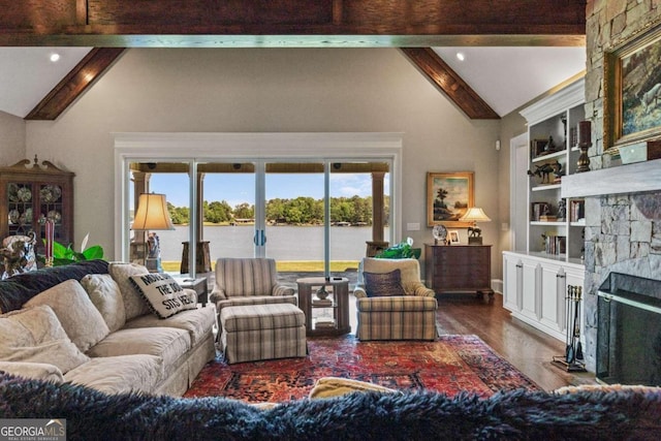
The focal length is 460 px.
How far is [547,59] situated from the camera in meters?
5.05

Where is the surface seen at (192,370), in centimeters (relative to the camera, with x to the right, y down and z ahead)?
(-101, 109, 337)

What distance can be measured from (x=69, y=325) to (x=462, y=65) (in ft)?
18.5

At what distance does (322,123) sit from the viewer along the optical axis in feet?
22.8

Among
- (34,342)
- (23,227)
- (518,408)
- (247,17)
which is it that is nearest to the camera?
(518,408)

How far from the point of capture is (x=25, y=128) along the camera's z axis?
684cm

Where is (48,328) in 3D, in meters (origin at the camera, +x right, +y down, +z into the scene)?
(-1.42, 0.55, 2.32)

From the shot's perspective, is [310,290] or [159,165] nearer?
[310,290]

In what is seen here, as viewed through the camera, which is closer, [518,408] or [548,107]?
[518,408]

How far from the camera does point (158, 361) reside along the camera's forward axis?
103 inches

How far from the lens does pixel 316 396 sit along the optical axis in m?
1.20

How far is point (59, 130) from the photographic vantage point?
270 inches

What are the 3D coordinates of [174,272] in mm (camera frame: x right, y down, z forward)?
(-2404, 793, 7078)

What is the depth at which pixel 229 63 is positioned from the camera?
6879 millimetres

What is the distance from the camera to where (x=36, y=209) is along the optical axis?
6.49 metres

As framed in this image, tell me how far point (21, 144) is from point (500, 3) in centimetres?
669

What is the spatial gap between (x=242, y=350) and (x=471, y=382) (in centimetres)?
181

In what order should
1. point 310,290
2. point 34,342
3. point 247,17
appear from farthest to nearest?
point 310,290 > point 247,17 > point 34,342

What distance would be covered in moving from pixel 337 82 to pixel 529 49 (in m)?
2.80

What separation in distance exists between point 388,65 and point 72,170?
4978 millimetres

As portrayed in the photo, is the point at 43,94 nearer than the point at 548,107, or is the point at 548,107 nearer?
the point at 548,107

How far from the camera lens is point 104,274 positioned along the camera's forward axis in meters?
3.49

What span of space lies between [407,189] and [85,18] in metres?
4.71
